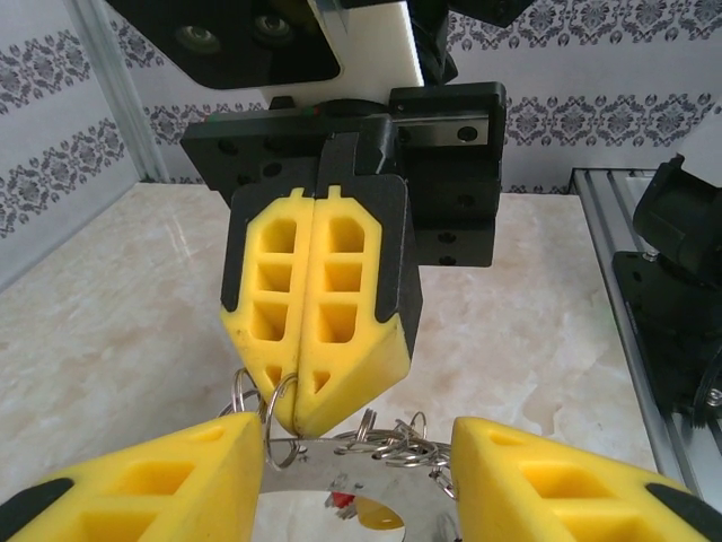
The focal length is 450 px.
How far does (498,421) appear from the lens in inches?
13.68

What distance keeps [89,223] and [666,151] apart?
851 mm

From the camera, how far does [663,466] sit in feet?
1.005

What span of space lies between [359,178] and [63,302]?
1.761 feet

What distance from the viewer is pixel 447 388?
1.236ft

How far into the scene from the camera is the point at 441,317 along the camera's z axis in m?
0.442

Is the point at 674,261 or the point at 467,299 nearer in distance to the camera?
the point at 674,261

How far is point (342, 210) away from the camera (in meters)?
0.120

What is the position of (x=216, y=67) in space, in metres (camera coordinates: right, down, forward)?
(-0.035, -0.054, 0.114)

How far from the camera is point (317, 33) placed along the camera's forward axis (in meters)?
0.105

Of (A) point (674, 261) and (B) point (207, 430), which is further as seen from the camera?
(A) point (674, 261)

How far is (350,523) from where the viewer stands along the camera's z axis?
0.299m

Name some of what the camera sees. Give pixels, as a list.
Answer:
- yellow tag [389,521]
- keyring [421,459]
- red tag [340,497]

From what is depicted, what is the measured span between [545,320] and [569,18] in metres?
0.383

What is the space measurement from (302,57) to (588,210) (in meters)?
0.551

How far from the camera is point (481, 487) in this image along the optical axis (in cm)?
7.4

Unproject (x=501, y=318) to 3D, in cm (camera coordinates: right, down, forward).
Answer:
(14.4, 4.3, 43.2)

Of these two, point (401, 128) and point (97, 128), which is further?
point (97, 128)
